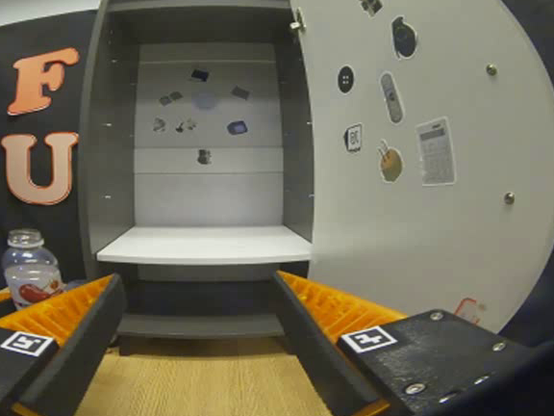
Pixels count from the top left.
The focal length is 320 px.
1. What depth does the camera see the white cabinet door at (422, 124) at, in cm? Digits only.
23.4
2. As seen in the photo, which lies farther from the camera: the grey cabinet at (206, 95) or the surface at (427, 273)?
grey cabinet at (206, 95)
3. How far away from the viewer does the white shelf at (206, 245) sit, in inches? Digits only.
23.5
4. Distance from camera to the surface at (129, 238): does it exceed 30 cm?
yes
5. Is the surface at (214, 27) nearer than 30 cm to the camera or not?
no
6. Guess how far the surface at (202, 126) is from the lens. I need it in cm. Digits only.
76.5
